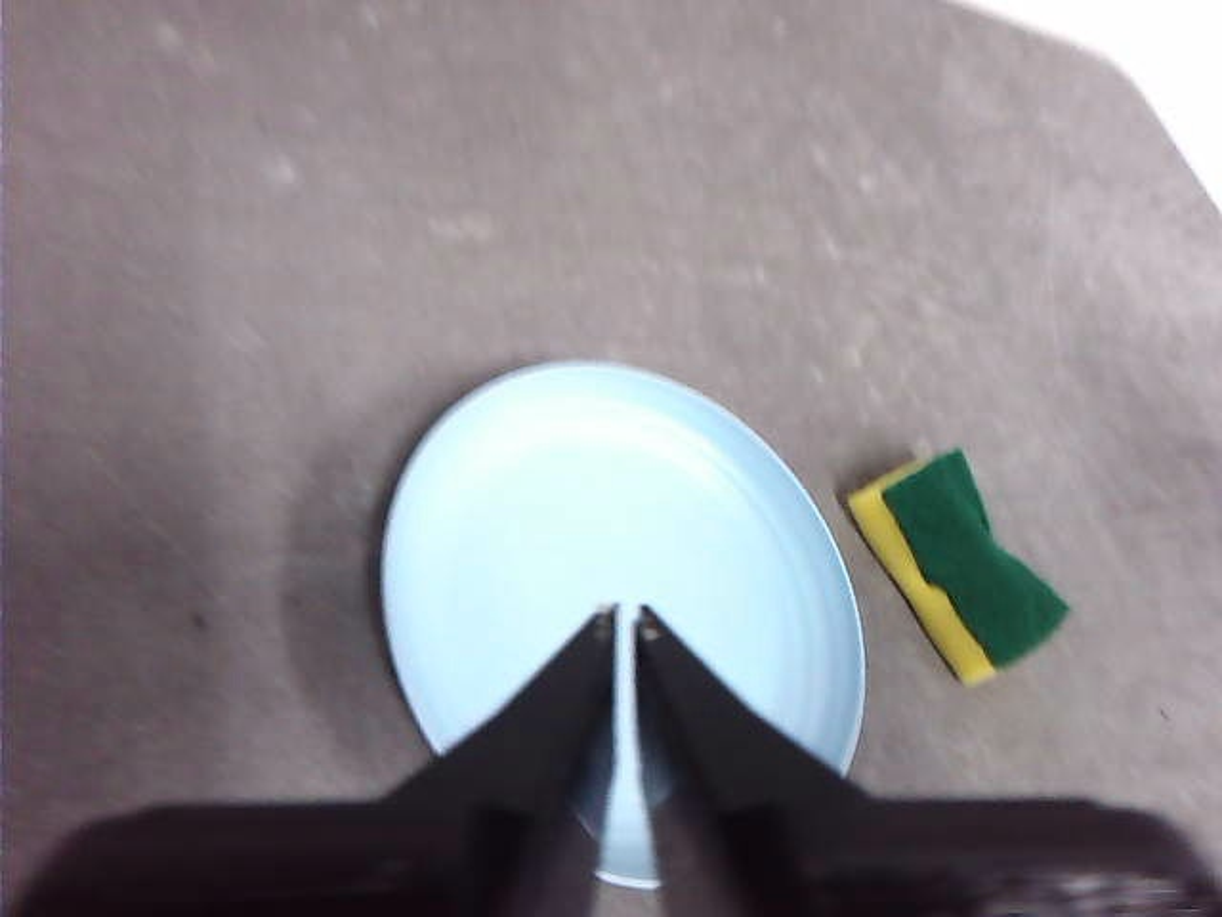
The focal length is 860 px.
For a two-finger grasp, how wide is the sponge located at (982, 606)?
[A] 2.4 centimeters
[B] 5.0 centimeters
[B]
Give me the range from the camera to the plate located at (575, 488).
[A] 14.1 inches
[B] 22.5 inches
[A]
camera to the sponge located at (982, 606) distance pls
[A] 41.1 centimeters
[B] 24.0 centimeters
[A]
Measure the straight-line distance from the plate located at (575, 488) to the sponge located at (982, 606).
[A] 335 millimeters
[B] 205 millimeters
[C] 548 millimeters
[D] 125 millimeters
[B]
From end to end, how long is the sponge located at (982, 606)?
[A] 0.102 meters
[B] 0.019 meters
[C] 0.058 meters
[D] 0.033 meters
[A]
